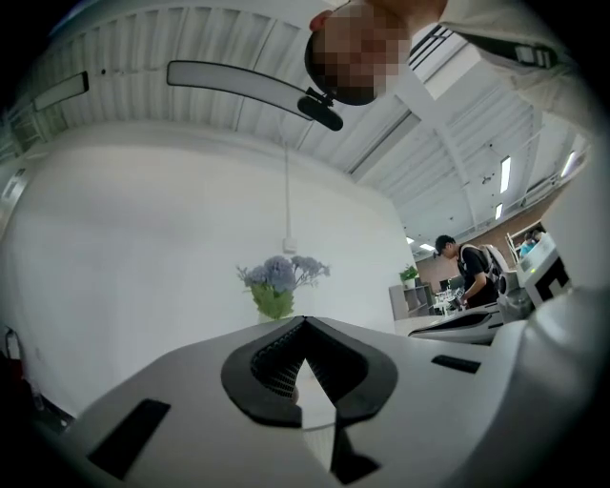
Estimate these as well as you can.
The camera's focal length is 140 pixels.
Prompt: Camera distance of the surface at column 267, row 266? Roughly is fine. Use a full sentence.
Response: From where the picture was taken, the surface at column 267, row 266 is about 30 cm away.

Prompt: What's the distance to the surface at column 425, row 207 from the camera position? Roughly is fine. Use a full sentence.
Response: From the viewpoint of this photo, the surface at column 425, row 207 is 258 cm away.

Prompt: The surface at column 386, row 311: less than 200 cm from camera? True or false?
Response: true

